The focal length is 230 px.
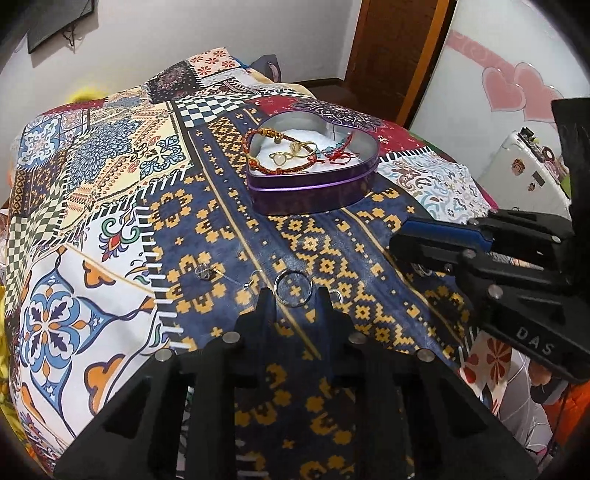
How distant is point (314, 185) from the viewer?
13.8 cm

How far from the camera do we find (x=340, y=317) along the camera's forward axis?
9.1 cm

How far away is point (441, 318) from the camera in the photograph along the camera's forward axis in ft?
0.369

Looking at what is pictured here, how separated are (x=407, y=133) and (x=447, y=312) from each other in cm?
22.9

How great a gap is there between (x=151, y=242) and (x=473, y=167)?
1.192 meters

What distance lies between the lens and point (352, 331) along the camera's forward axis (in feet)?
0.270

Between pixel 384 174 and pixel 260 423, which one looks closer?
pixel 260 423

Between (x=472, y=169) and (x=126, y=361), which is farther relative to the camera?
(x=472, y=169)

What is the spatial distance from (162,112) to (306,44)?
170.8 centimetres

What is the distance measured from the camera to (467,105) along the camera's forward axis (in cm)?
65.9

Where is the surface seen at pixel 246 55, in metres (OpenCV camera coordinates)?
(-0.326, -1.201, 1.106)

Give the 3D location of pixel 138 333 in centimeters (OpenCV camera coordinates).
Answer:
(-9.6, 5.7, 10.4)

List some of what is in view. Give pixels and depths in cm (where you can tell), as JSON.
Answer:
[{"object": "patchwork bedspread", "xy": [111, 207], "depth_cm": 15.5}, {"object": "silver key ring", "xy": [293, 294]}, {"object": "purple heart-shaped tin", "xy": [313, 188], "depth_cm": 13.8}, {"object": "wooden door", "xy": [395, 48]}, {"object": "small earring", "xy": [205, 273], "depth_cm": 13.2}]

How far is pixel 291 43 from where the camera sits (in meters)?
1.198

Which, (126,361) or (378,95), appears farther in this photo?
(378,95)

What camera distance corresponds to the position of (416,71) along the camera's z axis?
726 mm

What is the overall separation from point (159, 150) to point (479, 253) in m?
0.274

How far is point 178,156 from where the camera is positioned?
0.191m
